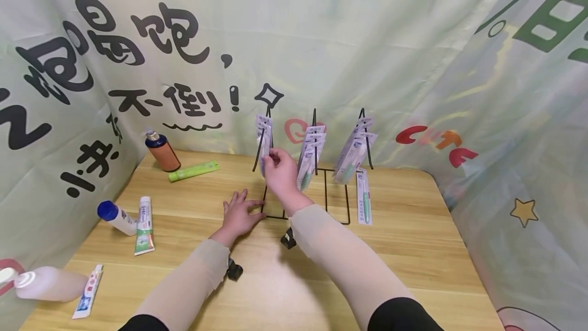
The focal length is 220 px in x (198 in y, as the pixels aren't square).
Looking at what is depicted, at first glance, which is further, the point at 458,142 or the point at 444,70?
the point at 458,142

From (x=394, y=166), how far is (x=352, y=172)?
0.988 feet

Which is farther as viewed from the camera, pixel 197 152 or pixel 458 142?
pixel 197 152

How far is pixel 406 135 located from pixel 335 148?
205 millimetres

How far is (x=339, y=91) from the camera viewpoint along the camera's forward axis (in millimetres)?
511

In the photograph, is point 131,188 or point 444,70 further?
point 131,188

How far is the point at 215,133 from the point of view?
0.659 meters

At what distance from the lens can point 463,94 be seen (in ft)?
1.649

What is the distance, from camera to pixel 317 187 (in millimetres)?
694

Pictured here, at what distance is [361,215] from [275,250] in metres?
0.272

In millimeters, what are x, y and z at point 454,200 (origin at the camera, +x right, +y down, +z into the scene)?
(506, 119, 662)

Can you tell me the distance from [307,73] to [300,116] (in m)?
0.134

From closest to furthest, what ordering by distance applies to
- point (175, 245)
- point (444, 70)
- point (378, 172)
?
point (444, 70)
point (175, 245)
point (378, 172)

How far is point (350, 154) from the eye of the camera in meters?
0.501

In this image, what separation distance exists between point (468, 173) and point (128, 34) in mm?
910

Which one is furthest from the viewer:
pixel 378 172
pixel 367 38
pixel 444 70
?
pixel 378 172

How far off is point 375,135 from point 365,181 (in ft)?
1.003

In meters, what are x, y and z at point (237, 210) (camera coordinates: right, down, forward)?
(-0.135, 0.130, 0.556)

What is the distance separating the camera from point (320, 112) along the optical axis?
1.880ft

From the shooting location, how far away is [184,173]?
671 millimetres

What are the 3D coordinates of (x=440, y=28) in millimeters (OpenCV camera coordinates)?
(269, -272, 387)

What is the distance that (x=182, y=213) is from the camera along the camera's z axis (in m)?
0.594

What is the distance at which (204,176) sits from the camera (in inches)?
26.98
